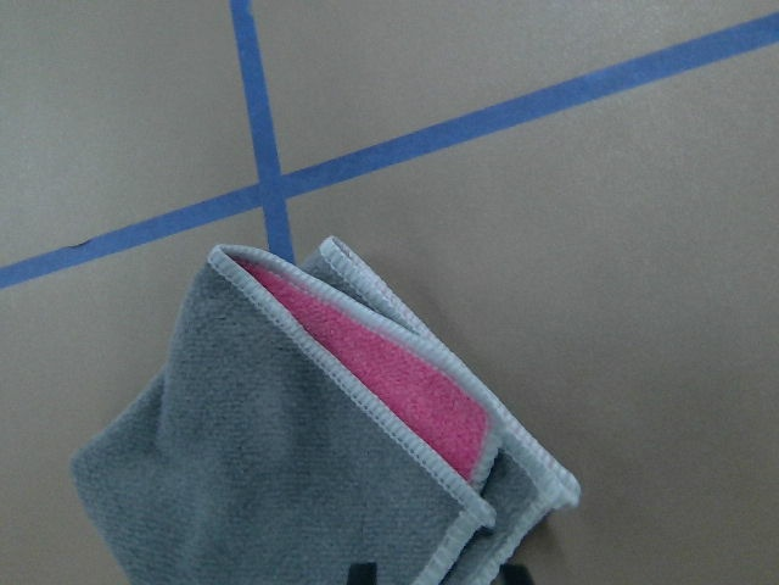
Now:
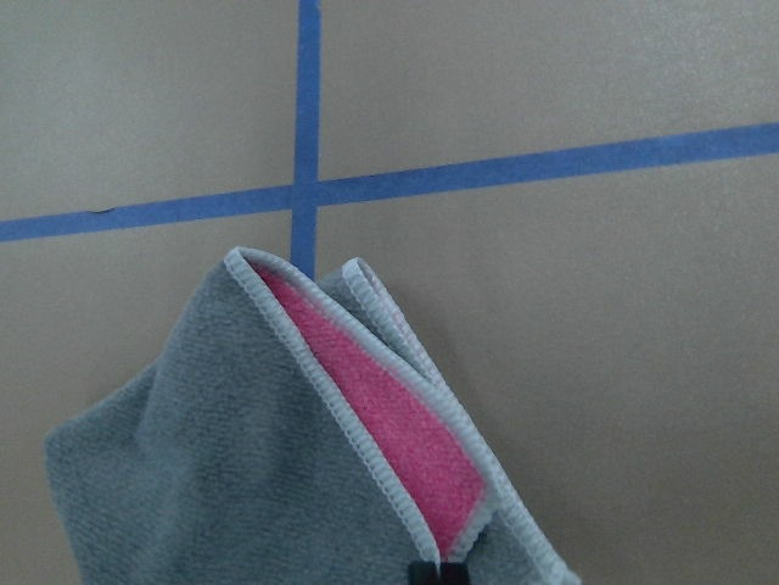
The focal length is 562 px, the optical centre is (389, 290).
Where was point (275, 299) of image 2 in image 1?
[262, 287]
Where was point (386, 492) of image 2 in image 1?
[400, 442]
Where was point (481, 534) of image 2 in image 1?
[496, 459]
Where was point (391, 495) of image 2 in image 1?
[405, 443]
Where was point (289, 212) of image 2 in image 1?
[260, 209]
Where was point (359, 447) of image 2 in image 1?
[367, 408]
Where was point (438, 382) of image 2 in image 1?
[428, 335]
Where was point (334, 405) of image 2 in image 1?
[336, 374]
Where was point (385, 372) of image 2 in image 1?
[376, 335]
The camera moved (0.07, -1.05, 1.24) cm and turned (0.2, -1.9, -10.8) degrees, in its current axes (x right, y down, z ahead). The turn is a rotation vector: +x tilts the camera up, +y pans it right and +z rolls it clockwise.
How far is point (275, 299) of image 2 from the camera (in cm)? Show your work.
Same point in image 1: (262, 287)
Lens distortion: small
With the camera's turn undone = (262, 287) rotated by (-0.2, 1.9, 10.8) degrees = (284, 267)
Parallax in y = 267 - 299 = -32 px
Pixels from centre = 267 - 290 = -23 px
Depth = (focal length × move down - pixels from centre × move ahead) / parallax = (562 × (-1.05) - (-23) × 1.24) / (-32) = (-590.1 - (-28.52)) / (-32) = -561.58 / (-32) = 17.5 cm
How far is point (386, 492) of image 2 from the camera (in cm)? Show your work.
Same point in image 1: (400, 442)
Lens distortion: small
With the camera's turn undone = (400, 442) rotated by (-0.2, 1.9, 10.8) degrees = (390, 445)
Parallax in y = 445 - 492 = -47 px
Pixels from centre = 445 - 290 = 155 px
Depth = (focal length × move down - pixels from centre × move ahead) / parallax = (562 × (-1.05) - 155 × 1.24) / (-47) = (-590.1 - 192.2) / (-47) = -782.3 / (-47) = 16.6 cm
